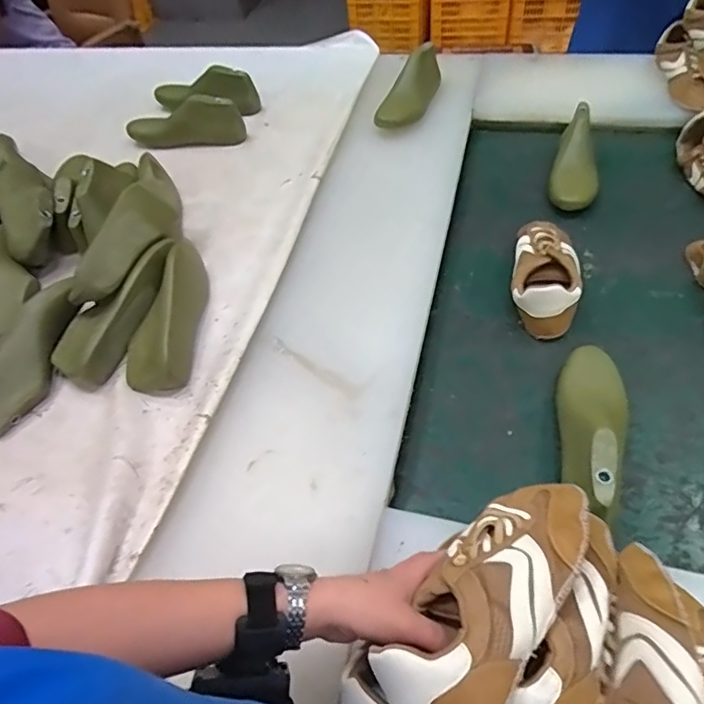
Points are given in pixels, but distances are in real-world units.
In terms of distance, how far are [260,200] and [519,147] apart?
507 mm

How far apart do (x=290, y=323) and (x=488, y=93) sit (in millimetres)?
712

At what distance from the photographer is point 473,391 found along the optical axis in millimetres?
707

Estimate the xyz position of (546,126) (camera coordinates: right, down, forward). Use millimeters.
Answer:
(383, -444, 1048)

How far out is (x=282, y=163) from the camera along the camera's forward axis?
97.7 cm

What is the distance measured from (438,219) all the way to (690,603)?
0.620m

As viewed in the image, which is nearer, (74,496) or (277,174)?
(74,496)

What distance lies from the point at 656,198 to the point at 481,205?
0.289 metres

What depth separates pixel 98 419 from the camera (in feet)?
2.231

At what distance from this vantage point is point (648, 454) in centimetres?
63.0

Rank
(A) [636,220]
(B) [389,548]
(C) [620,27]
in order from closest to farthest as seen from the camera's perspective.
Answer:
(B) [389,548], (A) [636,220], (C) [620,27]

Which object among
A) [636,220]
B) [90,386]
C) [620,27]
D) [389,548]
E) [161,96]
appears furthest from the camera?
[620,27]

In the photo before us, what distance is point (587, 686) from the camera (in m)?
0.364

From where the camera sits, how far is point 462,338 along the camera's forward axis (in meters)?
0.771

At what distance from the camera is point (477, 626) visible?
14.08 inches

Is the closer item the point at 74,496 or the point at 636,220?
the point at 74,496

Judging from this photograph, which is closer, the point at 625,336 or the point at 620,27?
the point at 625,336

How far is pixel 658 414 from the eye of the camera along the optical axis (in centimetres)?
65.9

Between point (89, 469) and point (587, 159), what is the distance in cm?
91.0

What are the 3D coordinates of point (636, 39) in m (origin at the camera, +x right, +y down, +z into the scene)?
(0.675, -0.743, 1.268)

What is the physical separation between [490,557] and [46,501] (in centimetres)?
50.5

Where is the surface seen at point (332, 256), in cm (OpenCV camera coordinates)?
(-3.0, -14.3, 79.6)

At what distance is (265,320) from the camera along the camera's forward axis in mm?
746
